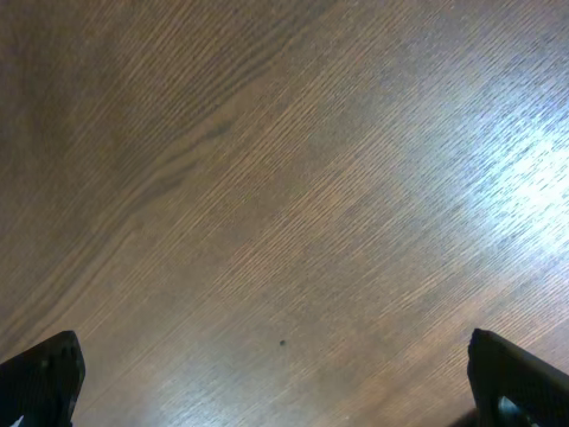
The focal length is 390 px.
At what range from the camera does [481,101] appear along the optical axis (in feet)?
0.81

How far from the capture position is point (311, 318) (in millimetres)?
301

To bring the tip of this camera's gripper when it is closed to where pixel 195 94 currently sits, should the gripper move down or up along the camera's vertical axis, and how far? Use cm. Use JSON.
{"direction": "up", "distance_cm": 11.1}

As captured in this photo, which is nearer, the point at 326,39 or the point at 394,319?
the point at 326,39

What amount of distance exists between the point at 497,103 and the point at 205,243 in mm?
215

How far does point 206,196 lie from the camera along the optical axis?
10.49 inches

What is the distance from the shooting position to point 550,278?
290mm

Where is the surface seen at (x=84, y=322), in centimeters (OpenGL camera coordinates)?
(-16.1, -8.7, -30.1)

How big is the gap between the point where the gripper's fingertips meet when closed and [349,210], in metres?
0.19

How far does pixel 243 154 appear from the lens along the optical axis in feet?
0.84

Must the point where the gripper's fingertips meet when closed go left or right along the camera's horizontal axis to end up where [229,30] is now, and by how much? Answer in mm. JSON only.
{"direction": "left", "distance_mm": 29}

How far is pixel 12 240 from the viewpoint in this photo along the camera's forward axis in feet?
0.91

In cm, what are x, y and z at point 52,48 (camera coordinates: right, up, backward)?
(-14.5, 10.4, -23.2)

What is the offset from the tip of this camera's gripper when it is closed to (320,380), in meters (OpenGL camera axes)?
(0.034, -0.104, -0.226)

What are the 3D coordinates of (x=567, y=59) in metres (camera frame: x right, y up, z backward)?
(0.172, 0.093, -0.240)

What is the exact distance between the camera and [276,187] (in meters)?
0.27

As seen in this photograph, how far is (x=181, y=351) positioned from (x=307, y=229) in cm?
14.7

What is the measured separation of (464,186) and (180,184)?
19.4cm

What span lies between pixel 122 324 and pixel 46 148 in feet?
0.48

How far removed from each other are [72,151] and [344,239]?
0.20 m

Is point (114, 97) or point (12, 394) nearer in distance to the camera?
point (12, 394)

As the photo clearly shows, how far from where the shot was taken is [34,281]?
0.29 metres

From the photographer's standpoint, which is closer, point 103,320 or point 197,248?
point 197,248

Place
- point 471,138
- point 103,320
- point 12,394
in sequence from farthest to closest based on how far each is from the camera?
point 103,320, point 471,138, point 12,394

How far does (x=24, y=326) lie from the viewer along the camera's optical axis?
30.3cm

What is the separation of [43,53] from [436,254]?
0.30 m

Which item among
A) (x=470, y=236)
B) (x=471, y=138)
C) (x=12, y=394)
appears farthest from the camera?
(x=470, y=236)
